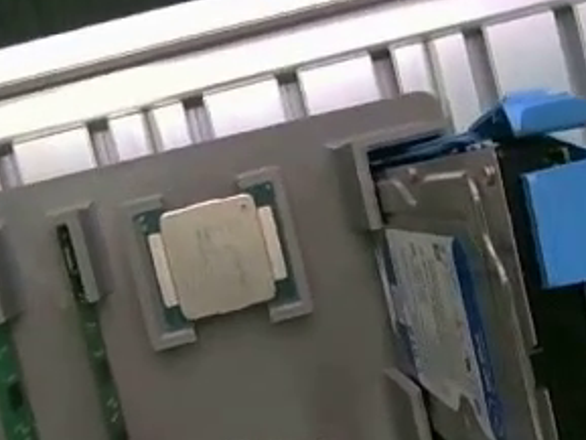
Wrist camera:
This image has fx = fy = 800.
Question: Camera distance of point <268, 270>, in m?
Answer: 0.309

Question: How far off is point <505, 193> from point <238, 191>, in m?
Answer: 0.152

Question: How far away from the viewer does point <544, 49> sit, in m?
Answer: 0.341

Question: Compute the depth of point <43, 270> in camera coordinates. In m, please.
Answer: 0.313

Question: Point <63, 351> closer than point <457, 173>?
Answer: nope

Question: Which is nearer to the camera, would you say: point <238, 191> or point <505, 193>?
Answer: point <505, 193>

